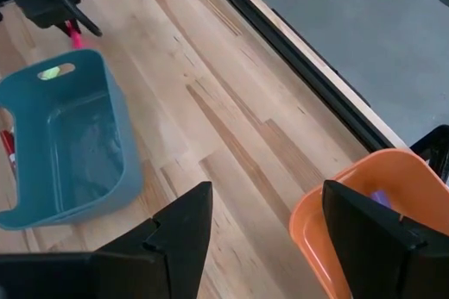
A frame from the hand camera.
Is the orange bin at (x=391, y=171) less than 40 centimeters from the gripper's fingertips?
yes
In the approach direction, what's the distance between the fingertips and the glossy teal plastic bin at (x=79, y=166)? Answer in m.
0.248 meters
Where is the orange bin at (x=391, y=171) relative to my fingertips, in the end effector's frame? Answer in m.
right: 0.141 meters; down: 0.072 meters; forward: 0.166 meters
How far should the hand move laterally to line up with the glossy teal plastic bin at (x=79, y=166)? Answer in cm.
left: 23.9 centimeters
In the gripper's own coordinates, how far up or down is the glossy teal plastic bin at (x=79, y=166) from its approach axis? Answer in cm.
down: 10.6 centimeters
